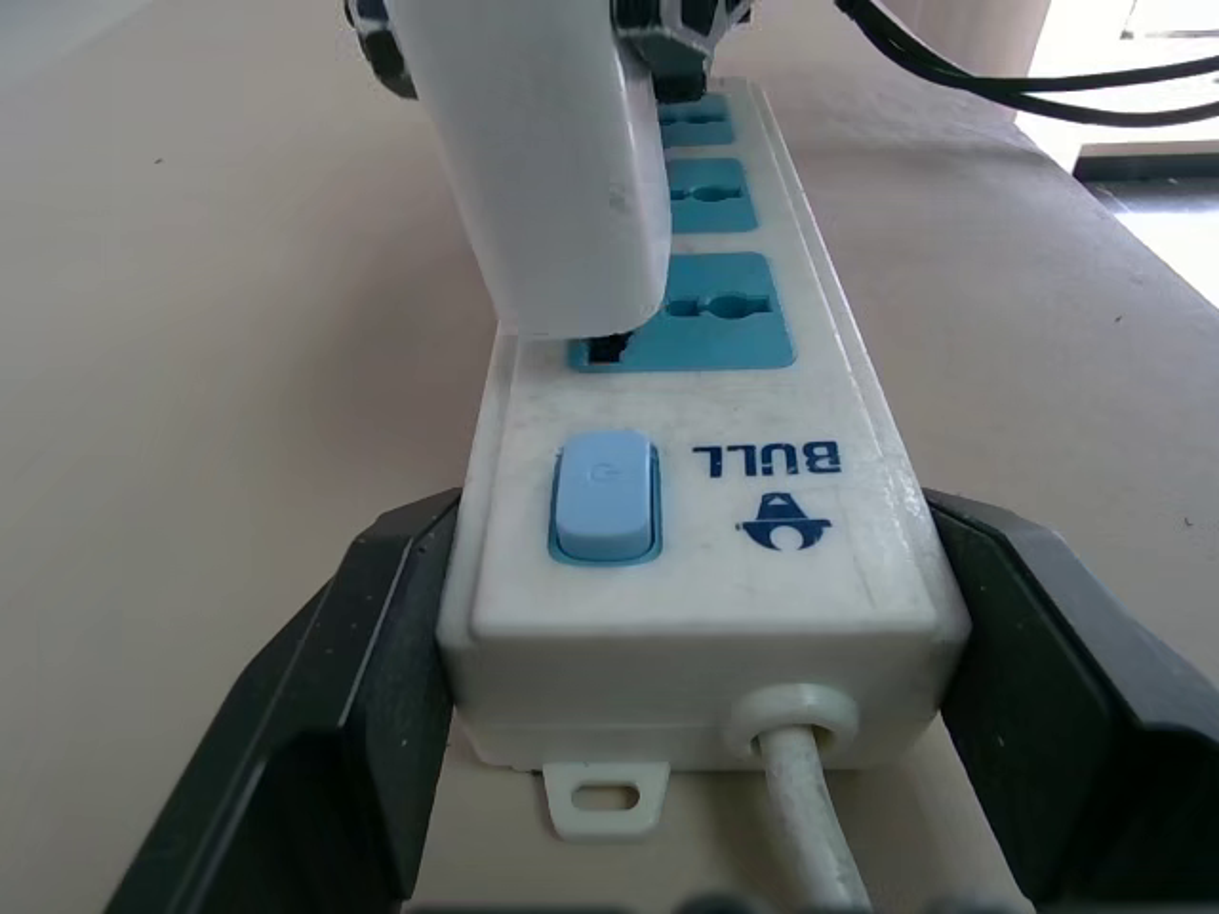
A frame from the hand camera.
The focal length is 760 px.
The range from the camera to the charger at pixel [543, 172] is 8.2 cm.
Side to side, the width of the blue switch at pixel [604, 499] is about 1.2 cm.
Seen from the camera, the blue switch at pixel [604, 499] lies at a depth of 8.7 cm.
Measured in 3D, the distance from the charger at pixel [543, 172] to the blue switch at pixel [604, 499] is 3.7 cm.
